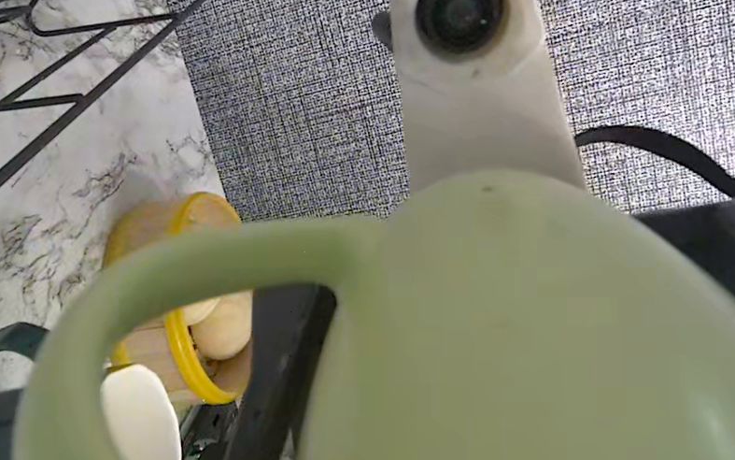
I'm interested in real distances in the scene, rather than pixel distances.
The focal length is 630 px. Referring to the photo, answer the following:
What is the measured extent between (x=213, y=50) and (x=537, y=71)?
634 millimetres

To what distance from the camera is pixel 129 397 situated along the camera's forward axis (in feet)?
1.02

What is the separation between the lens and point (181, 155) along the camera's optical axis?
0.62 metres

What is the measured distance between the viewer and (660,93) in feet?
2.25

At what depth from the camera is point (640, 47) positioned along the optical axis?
0.67 metres

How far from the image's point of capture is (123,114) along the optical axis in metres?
0.52

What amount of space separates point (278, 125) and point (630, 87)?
388 millimetres

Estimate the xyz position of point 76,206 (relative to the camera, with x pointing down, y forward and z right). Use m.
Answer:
(-0.016, 0.444, -0.217)

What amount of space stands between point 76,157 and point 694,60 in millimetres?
605

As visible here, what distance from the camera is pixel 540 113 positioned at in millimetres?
153

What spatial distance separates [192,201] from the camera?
0.49 meters

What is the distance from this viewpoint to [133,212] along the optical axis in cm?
49.9

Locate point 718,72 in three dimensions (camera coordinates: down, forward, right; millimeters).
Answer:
(-154, 672, 352)

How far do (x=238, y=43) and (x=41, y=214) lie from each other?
372 millimetres

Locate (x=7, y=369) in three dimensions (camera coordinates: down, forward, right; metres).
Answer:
(0.078, 0.363, -0.216)

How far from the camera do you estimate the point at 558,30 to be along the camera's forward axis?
2.207 ft
